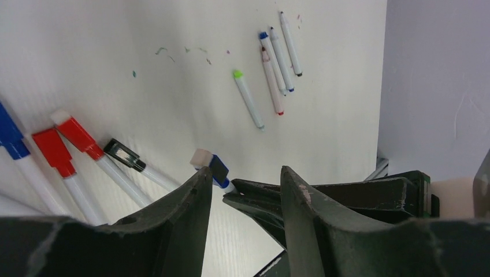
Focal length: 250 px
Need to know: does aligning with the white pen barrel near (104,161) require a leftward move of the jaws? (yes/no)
Yes
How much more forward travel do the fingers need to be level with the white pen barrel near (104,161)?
2.8 centimetres ahead.
